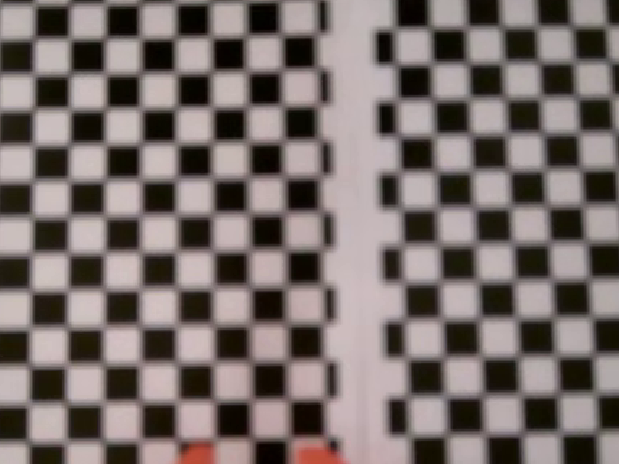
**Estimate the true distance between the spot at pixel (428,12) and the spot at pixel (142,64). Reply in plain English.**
5.1 centimetres or so.

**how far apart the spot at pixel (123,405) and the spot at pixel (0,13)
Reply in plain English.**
Somewhere around 7.1 centimetres.

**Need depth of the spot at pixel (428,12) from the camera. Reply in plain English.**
I'd estimate 8.9 centimetres.

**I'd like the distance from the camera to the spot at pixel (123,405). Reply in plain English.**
Roughly 8.5 centimetres.

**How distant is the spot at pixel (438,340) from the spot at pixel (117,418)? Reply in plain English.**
About 5.7 centimetres apart.

